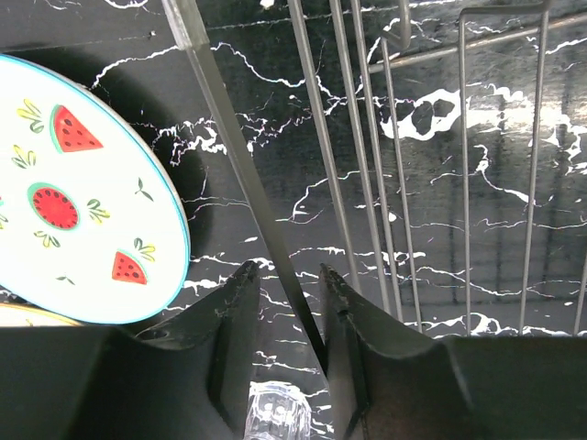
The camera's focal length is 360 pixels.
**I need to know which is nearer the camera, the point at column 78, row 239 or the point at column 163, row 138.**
The point at column 163, row 138, by the look of it.

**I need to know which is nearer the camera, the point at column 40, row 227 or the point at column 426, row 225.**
The point at column 426, row 225, by the look of it.

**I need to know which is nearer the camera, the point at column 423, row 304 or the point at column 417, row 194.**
The point at column 417, row 194, by the look of it.

